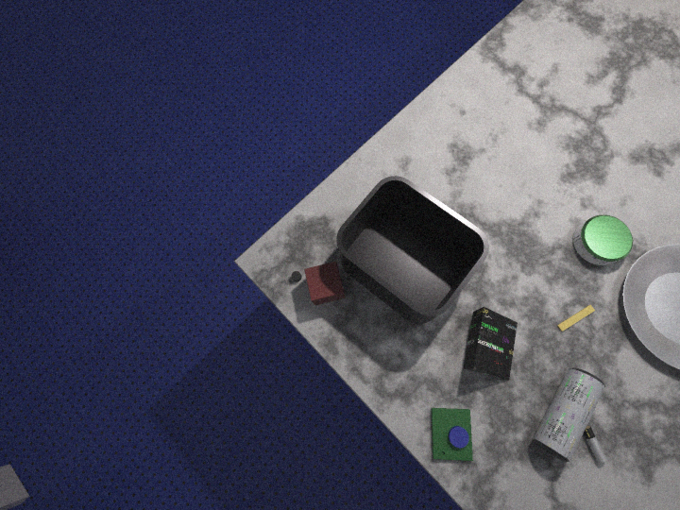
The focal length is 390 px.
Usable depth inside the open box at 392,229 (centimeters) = 11.3cm
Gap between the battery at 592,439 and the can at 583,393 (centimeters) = 1.3cm
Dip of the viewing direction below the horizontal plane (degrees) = 74 degrees
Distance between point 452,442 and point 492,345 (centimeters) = 16.5cm
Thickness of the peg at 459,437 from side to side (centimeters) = 3.1cm
